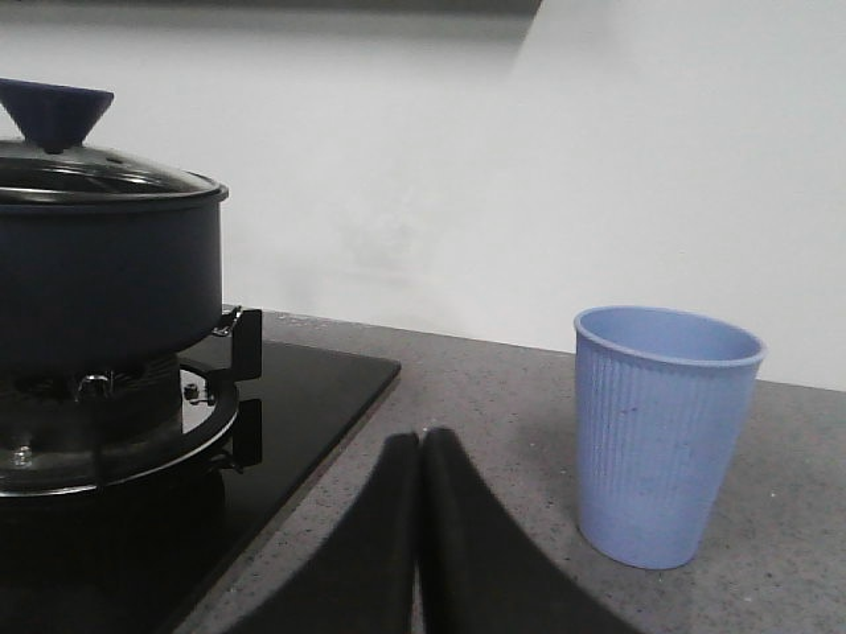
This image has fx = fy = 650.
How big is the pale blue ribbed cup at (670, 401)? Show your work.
Physical size: about 12.0 cm
Edge pixels: (670, 309), (670, 567)
Apparent size = 567 - 309 = 258 px
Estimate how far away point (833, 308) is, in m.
0.524
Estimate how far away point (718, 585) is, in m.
0.293
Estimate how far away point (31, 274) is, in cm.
28.7
